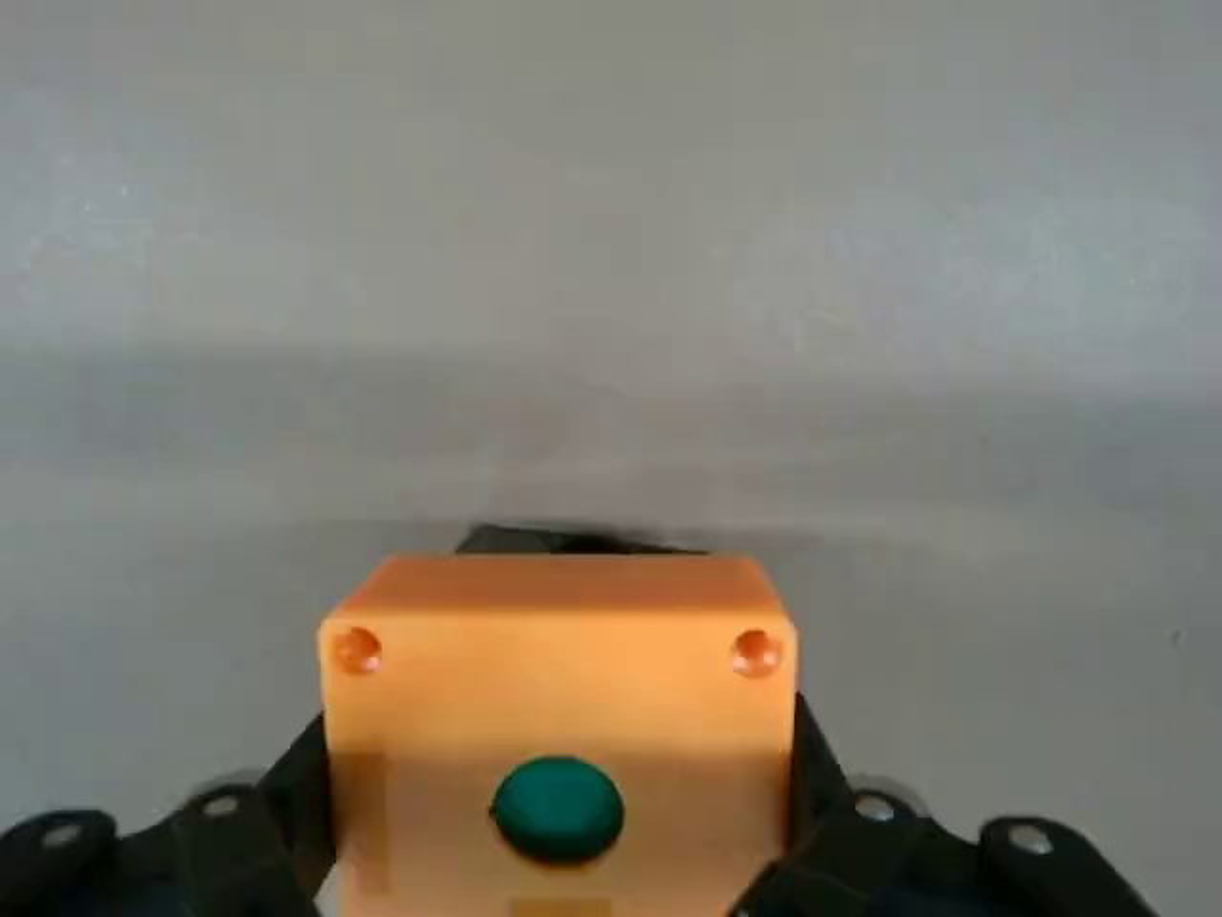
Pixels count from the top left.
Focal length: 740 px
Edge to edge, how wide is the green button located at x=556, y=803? 2.2 cm
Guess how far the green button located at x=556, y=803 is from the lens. 12.0 cm
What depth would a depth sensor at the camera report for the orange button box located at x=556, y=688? 11.6 cm
